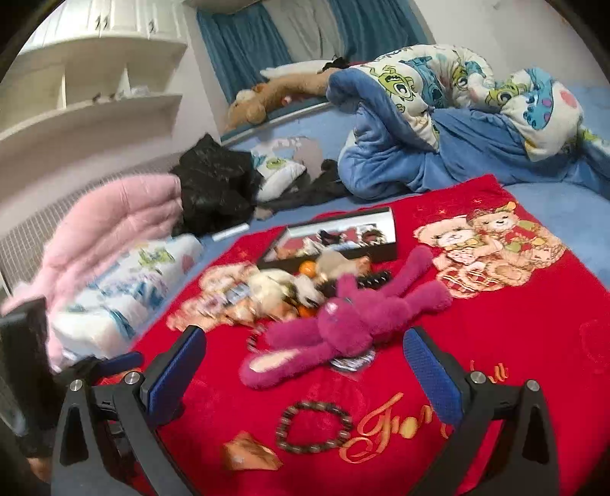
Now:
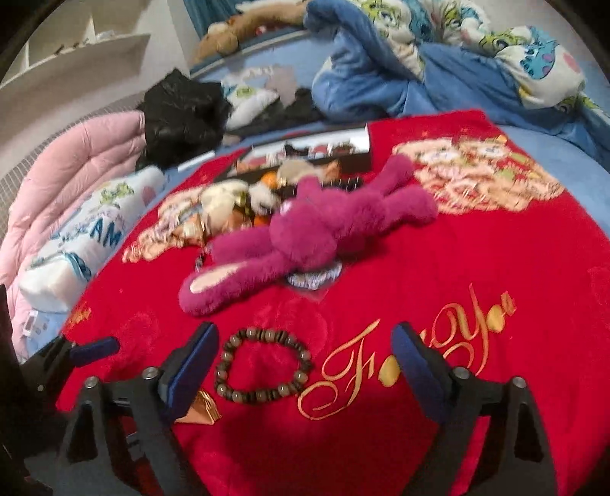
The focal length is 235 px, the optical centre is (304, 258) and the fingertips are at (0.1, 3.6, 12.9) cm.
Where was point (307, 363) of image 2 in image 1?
[349, 425]
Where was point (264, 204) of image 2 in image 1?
[310, 299]
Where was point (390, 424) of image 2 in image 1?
[409, 463]
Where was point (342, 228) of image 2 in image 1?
[376, 327]
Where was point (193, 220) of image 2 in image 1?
[244, 304]
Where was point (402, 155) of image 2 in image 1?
[422, 246]
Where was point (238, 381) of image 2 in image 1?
[296, 439]
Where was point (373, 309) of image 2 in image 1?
[398, 384]
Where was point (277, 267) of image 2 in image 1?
[326, 354]
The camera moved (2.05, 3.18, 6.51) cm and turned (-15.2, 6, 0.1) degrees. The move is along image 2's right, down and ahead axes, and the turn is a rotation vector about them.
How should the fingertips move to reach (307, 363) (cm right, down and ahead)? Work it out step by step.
Same point in image 1: (349, 425)
Lens distortion: too large to triangulate
Estimated depth ≈ 15.3 cm
Right of the camera ≈ 0.2 cm
Down from the camera ≈ 7.3 cm
From the fingertips = (right, down, depth) - fingertips = (0.2, 7.3, 15.3) - (0.1, 3.6, 12.9) = (0.1, 3.7, 2.4) cm
Between the fingers? no
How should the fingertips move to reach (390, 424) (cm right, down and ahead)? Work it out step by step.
Same point in image 1: (409, 463)
Lens distortion: too large to triangulate
Estimated depth ≈ 11.0 cm
Right of the camera ≈ 5.2 cm
Down from the camera ≈ 10.1 cm
From the fingertips = (right, down, depth) - fingertips = (5.2, 10.1, 11.0) - (0.1, 3.6, 12.9) = (5.1, 6.5, -1.9) cm
Between the fingers? no
